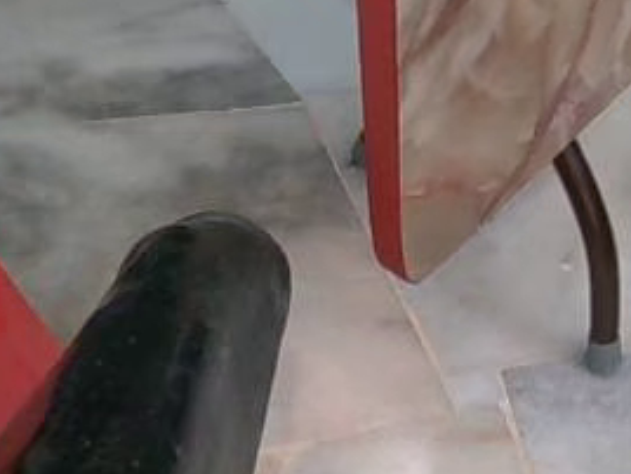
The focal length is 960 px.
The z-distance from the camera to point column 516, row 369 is 69.3cm.
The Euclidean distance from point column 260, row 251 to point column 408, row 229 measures 31.4cm.
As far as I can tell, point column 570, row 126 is 49.5cm from the camera.
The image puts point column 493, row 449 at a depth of 65.3cm.
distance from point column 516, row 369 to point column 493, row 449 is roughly 6.9cm
